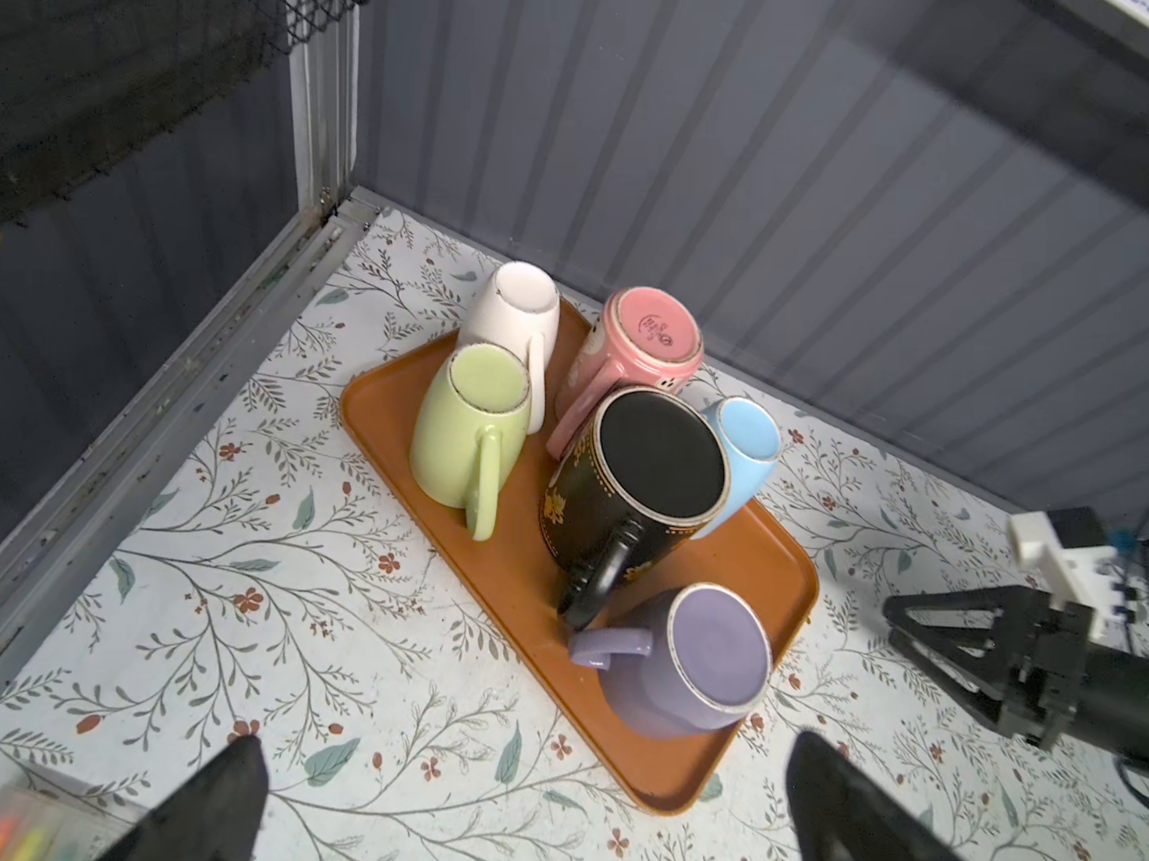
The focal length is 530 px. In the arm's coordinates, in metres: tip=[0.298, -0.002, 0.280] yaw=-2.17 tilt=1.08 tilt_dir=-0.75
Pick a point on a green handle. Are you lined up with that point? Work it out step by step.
Green handle: pixel (486, 487)
Spot straight below the gripper: (395, 819)
Error right in the image ≈ 0.032 m
Error up in the image ≈ 0.172 m
Image right, in the arm's axes = (cos(yaw), sin(yaw)) = (cos(-2.17), sin(-2.17)) = (-0.564, -0.826)
Image up, in the arm's axes = (-sin(yaw), cos(yaw)) = (0.826, -0.564)
Move = error right · image right + error up · image up = 0.032 · (-0.564, -0.826) + 0.172 · (0.826, -0.564) = (0.124, -0.123) m
Target = tip + move = (0.298, -0.002) + (0.124, -0.123) = (0.422, -0.125) m
Distance to move = √(0.124² + (-0.123)²) = 0.175 m
Lined up (within 0.02 m)? 0.175 ≥ 0.02, so no
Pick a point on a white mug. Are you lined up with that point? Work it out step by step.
White mug: pixel (512, 318)
Spot straight below the gripper: (395, 819)
Error right in the image ≈ 0.039 m
Error up in the image ≈ 0.289 m
Image right, in the arm's axes = (cos(yaw), sin(yaw)) = (cos(-2.17), sin(-2.17)) = (-0.564, -0.826)
Image up, in the arm's axes = (-sin(yaw), cos(yaw)) = (0.826, -0.564)
Move = error right · image right + error up · image up = 0.039 · (-0.564, -0.826) + 0.289 · (0.826, -0.564) = (0.217, -0.195) m
Target = tip + move = (0.298, -0.002) + (0.217, -0.195) = (0.515, -0.197) m
Distance to move = √(0.217² + (-0.195)²) = 0.292 m
Lined up (within 0.02 m)? 0.292 ≥ 0.02, so no
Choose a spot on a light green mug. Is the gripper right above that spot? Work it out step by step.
Light green mug: pixel (475, 406)
Spot straight below the gripper: (395, 819)
Error right in the image ≈ 0.015 m
Error up in the image ≈ 0.203 m
Image right, in the arm's axes = (cos(yaw), sin(yaw)) = (cos(-2.17), sin(-2.17)) = (-0.564, -0.826)
Image up, in the arm's axes = (-sin(yaw), cos(yaw)) = (0.826, -0.564)
Move = error right · image right + error up · image up = 0.015 · (-0.564, -0.826) + 0.203 · (0.826, -0.564) = (0.159, -0.127) m
Target = tip + move = (0.298, -0.002) + (0.159, -0.127) = (0.457, -0.129) m
Distance to move = √(0.159² + (-0.127)²) = 0.203 m
Lined up (within 0.02 m)? 0.203 ≥ 0.02, so no
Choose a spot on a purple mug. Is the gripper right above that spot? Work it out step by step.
Purple mug: pixel (683, 663)
Spot straight below the gripper: (395, 819)
Error right in the image ≈ 0.162 m
Error up in the image ≈ 0.075 m
Image right, in the arm's axes = (cos(yaw), sin(yaw)) = (cos(-2.17), sin(-2.17)) = (-0.564, -0.826)
Image up, in the arm's axes = (-sin(yaw), cos(yaw)) = (0.826, -0.564)
Move = error right · image right + error up · image up = 0.162 · (-0.564, -0.826) + 0.075 · (0.826, -0.564) = (-0.029, -0.176) m
Target = tip + move = (0.298, -0.002) + (-0.029, -0.176) = (0.269, -0.178) m
Distance to move = √((-0.029)² + (-0.176)²) = 0.178 m
Lined up (within 0.02 m)? 0.178 ≥ 0.02, so no
